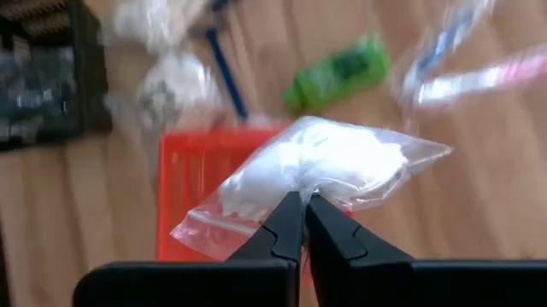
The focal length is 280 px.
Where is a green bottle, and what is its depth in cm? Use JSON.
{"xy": [352, 71], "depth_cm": 23.5}
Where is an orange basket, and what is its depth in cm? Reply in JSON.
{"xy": [202, 158], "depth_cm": 23.7}
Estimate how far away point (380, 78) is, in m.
0.244
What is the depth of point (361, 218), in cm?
24.2
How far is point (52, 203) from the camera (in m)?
0.289
